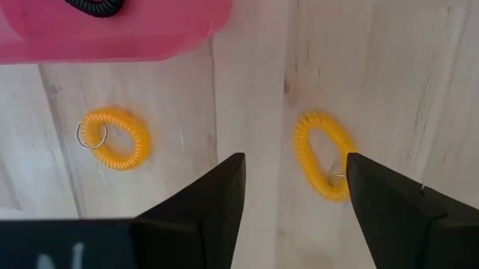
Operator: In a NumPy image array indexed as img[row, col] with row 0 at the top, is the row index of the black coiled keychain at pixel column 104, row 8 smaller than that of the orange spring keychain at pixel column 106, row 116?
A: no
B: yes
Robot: B
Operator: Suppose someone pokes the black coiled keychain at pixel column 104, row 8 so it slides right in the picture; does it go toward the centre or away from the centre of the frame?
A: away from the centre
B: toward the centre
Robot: B
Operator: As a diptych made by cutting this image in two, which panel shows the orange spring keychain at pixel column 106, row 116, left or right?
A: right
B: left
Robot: B
